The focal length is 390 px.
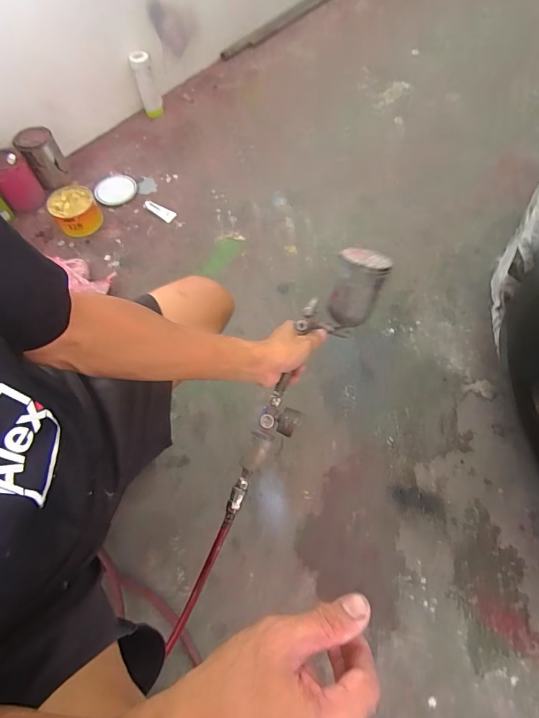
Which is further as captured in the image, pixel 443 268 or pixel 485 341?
pixel 443 268

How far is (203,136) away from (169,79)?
34.7cm

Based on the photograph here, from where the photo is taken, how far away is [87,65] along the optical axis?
1.308 metres

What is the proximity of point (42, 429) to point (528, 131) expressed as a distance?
162.7cm

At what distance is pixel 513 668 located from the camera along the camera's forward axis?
0.642 metres

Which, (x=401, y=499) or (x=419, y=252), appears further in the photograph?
(x=419, y=252)

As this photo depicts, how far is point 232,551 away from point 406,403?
1.533 ft

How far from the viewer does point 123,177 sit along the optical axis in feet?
4.121

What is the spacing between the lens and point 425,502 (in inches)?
29.87

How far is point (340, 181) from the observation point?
3.947 ft

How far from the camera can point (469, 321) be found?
0.945 meters

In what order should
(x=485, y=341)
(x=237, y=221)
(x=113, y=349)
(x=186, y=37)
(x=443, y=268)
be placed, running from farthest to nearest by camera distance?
(x=186, y=37) > (x=237, y=221) > (x=443, y=268) > (x=485, y=341) > (x=113, y=349)

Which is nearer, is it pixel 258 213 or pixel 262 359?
pixel 262 359

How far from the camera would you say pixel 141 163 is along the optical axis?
1341 millimetres

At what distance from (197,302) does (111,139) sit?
113.9cm

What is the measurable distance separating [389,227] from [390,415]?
566 mm

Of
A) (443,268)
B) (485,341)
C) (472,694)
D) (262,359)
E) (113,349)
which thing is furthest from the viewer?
(443,268)

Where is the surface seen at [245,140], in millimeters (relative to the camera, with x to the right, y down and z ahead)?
(-84, -751, 1349)

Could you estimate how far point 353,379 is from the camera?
87.9cm

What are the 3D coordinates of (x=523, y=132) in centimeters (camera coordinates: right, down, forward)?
(83.9, -74.9, 128.3)

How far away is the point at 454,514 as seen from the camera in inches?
29.47

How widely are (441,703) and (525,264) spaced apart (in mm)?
725

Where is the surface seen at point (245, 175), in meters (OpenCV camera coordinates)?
(-0.079, -0.593, 1.266)
